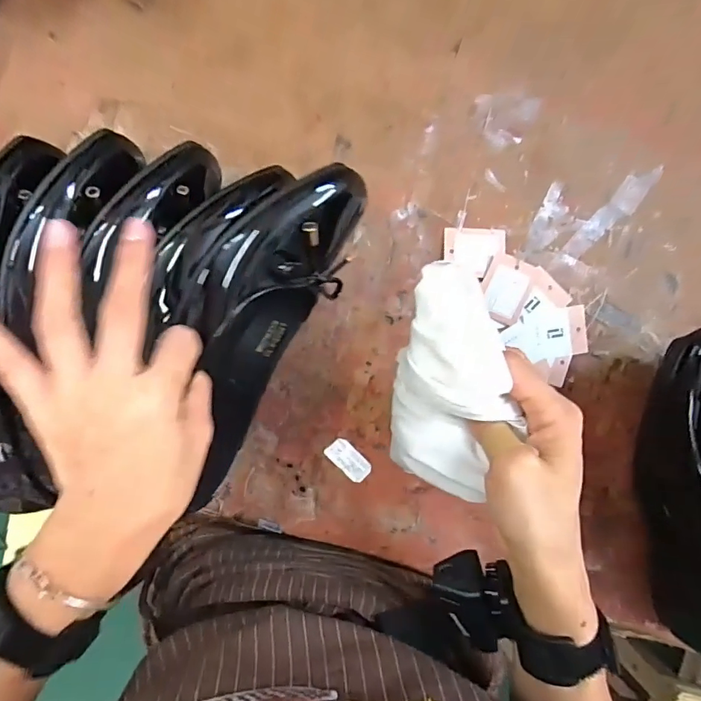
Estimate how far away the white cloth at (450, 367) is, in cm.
26.8
